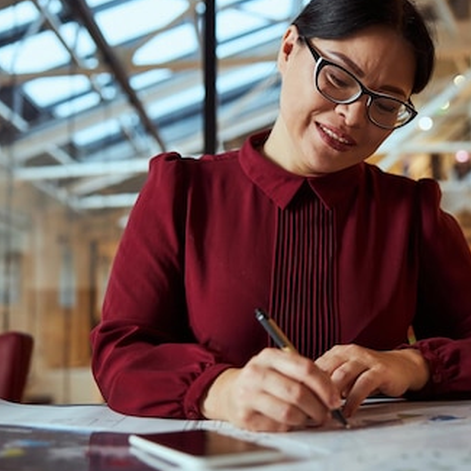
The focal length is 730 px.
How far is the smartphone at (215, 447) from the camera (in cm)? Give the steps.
Edges: (136, 448), (276, 448)
Actual span across the view ≈ 13.6 cm
Span in pixels = 276 − 136 = 140 px
Distance = focal length × actual span / span in pixels = 730 × 13.6 / 140 = 70.9 cm
